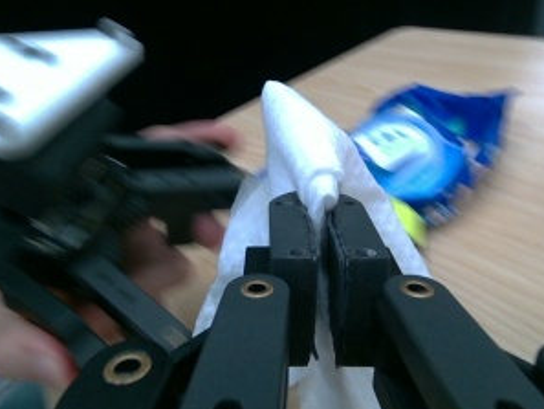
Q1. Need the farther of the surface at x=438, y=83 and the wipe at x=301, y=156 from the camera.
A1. The surface at x=438, y=83 is further.

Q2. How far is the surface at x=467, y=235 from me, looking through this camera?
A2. Maybe 26.1 cm.

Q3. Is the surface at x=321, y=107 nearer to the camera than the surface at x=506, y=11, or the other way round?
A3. Looks like the surface at x=321, y=107.

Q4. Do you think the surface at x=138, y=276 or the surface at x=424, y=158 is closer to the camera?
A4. The surface at x=138, y=276 is closer to the camera.

